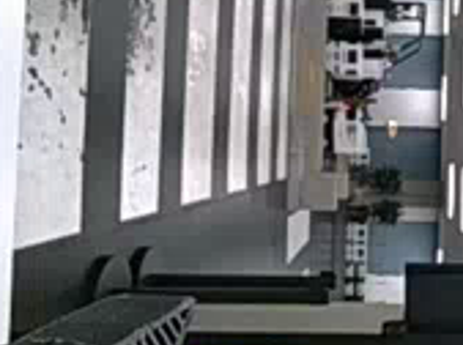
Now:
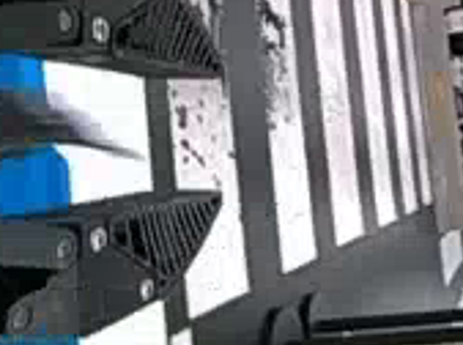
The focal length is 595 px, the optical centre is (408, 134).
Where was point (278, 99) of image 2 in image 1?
[140, 47]
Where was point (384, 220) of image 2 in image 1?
[234, 187]
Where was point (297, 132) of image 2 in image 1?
[156, 84]
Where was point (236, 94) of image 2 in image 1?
[96, 34]
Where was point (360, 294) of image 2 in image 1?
[197, 255]
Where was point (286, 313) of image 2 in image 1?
[116, 261]
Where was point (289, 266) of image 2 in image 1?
[126, 215]
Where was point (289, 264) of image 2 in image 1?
[126, 213]
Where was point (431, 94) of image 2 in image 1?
[302, 72]
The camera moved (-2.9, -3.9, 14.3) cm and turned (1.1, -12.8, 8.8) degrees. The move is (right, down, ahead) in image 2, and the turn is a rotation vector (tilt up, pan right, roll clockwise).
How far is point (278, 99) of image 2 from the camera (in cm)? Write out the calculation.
In image 1: (140, 47)
Lens distortion: small
With the camera's turn undone = (140, 47) rotated by (-1.1, 12.8, -8.8) degrees = (279, 94)
Parallax in y = 94 − 99 = -5 px, too small to triangulate
Depth ≈ 264.8 cm
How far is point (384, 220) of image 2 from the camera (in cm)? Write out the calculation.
In image 1: (234, 187)
Lens distortion: small
With the camera's turn undone = (234, 187) rotated by (-1.1, 12.8, -8.8) degrees = (381, 211)
Parallax in y = 211 − 220 = -9 px, too small to triangulate
Depth ≈ 427.7 cm
